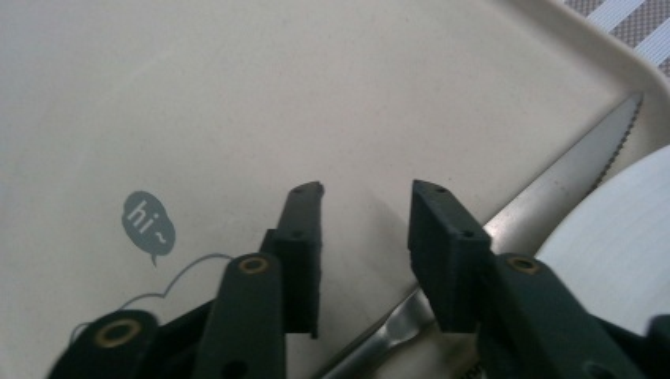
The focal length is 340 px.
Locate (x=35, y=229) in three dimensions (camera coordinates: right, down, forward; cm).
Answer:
(-12.6, 1.7, 14.4)

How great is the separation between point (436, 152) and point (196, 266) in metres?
0.103

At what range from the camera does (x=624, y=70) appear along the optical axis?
127mm

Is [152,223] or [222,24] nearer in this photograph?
[152,223]

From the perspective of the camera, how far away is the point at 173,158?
5.70 inches

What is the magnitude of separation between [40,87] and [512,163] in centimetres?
21.4

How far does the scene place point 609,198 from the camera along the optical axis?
0.092m

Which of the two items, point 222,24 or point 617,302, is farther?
point 222,24

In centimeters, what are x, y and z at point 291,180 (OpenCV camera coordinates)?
(-1.7, -0.4, 13.7)

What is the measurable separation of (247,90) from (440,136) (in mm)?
84

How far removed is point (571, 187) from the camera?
4.91 inches

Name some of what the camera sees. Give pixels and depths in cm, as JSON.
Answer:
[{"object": "knife", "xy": [553, 190], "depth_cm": 12.5}]

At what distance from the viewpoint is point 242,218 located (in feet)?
0.442

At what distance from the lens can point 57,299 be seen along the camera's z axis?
0.135 meters

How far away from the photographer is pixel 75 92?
0.159 meters

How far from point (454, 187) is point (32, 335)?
0.173m

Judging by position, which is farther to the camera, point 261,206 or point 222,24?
point 222,24

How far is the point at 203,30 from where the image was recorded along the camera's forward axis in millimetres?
160
